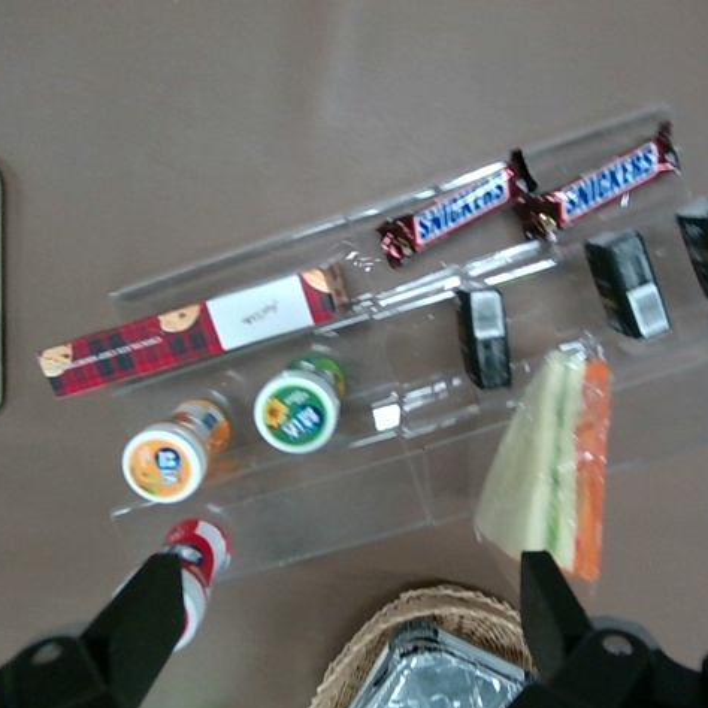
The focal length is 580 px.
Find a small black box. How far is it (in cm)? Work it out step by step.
Location: (617, 254)
Edge pixels: (609, 231), (644, 338)
Size in pixels = √((644 - 609)² + (338 - 231)²) = 113 px
True size ≈ 7.8 cm
Distance from the camera = focal length · true size / size in pixels = 580 · 7.8 / 113 = 40.0 cm
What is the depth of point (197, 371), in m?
0.548
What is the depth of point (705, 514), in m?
0.580
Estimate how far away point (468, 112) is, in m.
0.508
